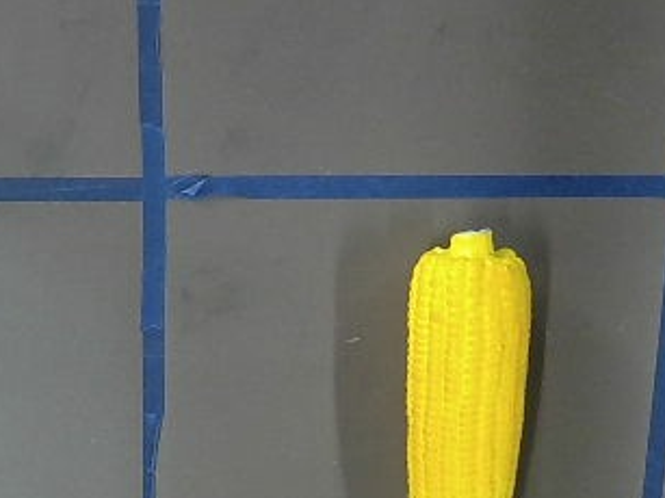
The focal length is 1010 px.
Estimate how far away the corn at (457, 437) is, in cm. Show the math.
Physical size ~ 4.7 cm
Opposite edges: (408, 437), (520, 437)
Apparent size = 520 - 408 = 112 px
Distance from the camera = focal length * physical size / apparent size = 1010 * 4.7 / 112 = 42.4 cm
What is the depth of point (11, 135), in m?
0.43
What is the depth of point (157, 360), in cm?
45.4
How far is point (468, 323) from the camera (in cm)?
41.1
